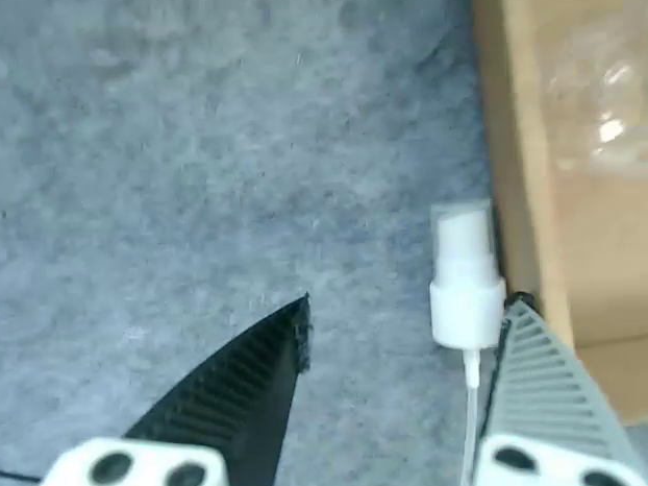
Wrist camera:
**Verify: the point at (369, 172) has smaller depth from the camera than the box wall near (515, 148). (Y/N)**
N

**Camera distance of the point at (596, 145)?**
The depth is 13.6 centimetres.

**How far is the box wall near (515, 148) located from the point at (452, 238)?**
My estimate is 3.2 centimetres.

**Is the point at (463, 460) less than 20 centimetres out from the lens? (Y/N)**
Y

